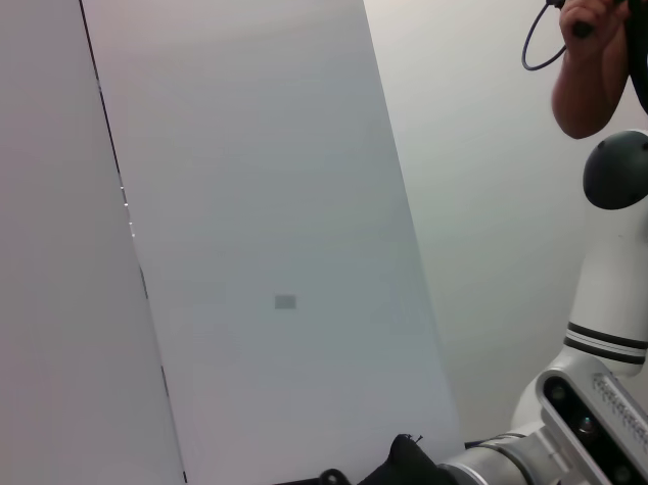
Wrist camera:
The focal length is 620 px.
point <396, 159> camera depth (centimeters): 85.7
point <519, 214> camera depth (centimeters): 154.0
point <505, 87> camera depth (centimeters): 153.3
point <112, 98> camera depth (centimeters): 85.5
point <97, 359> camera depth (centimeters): 71.1
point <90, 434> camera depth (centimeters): 67.0
